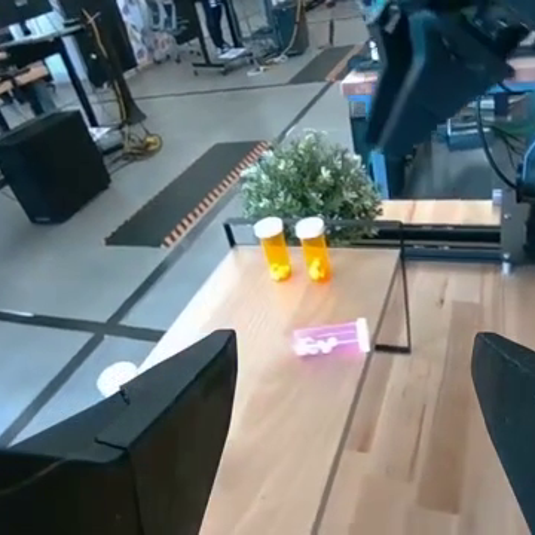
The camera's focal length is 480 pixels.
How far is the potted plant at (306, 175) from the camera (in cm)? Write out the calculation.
True size ~ 15.7 cm
Edges: (246, 173), (369, 178)
Size in the image = sqrt((369 - 246)**2 + (178 - 173)**2) = 123 px
Distance from the camera = focal length * true size / size in the image = 480 * 15.7 / 123 = 61.3 cm
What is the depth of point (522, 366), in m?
0.09
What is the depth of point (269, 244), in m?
0.46
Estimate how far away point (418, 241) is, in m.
0.75
